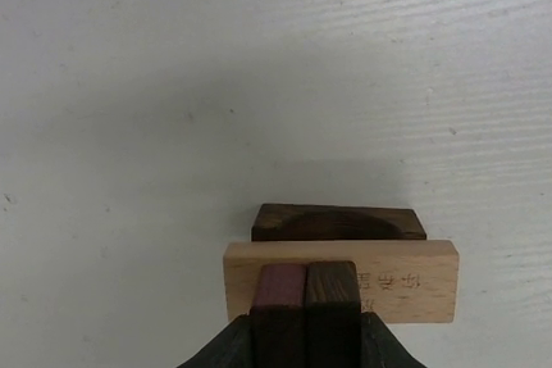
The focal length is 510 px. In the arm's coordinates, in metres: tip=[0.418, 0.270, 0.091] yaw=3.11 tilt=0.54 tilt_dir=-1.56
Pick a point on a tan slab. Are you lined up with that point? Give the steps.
Tan slab: at (407, 277)
Where the gripper would land: (308, 324)
Gap right in the picture ~ 0.031 m
Gap up in the picture ~ 0.008 m
Picture right, in the arm's axes = (cos(yaw), sin(yaw)) = (cos(3.11), sin(3.11)) = (-1.000, 0.032)
Picture up, in the arm's axes = (-sin(yaw), cos(yaw)) = (-0.032, -1.000)
Move = gap right * picture right + gap up * picture up = 0.031 * (-1.000, 0.032) + 0.008 * (-0.032, -1.000) = (-0.031, -0.007) m
New position = tip + move = (0.418, 0.270) + (-0.031, -0.007) = (0.387, 0.263) m
Distance to move = sqrt((-0.031)**2 + (-0.007)**2) = 0.032 m
Lined up (within 0.02 m)? 0.032 >= 0.02, so no
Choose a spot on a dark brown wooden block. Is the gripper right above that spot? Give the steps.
Dark brown wooden block: at (333, 299)
Where the gripper would land: (308, 324)
Gap right in the picture ~ 0.008 m
Gap up in the picture ~ 0.013 m
Picture right, in the arm's axes = (cos(yaw), sin(yaw)) = (cos(3.11), sin(3.11)) = (-1.000, 0.032)
Picture up, in the arm's axes = (-sin(yaw), cos(yaw)) = (-0.032, -1.000)
Move = gap right * picture right + gap up * picture up = 0.008 * (-1.000, 0.032) + 0.013 * (-0.032, -1.000) = (-0.008, -0.013) m
New position = tip + move = (0.418, 0.270) + (-0.008, -0.013) = (0.410, 0.257) m
Distance to move = sqrt((-0.008)**2 + (-0.013)**2) = 0.015 m
Lined up (within 0.02 m)? 0.015 < 0.02, so yes
